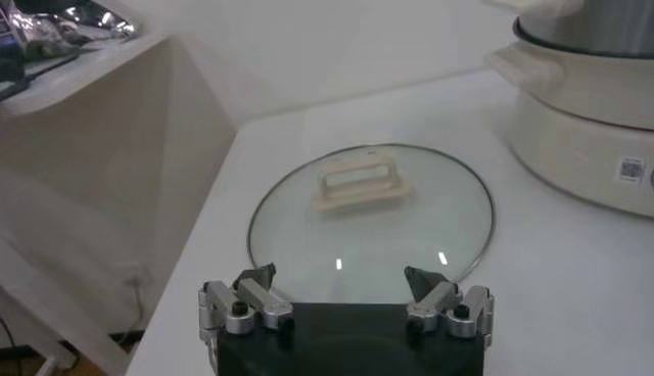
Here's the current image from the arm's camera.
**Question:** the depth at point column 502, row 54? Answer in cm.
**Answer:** 33.9 cm

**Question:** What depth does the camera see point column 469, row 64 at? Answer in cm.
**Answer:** 64.2 cm

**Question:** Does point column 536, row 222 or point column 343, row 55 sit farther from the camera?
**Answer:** Point column 343, row 55

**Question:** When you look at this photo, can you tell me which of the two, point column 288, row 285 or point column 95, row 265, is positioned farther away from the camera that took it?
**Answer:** Point column 95, row 265

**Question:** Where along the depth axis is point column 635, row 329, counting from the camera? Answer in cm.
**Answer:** 23.6 cm

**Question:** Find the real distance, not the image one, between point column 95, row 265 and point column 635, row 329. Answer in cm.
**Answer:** 117.7 cm

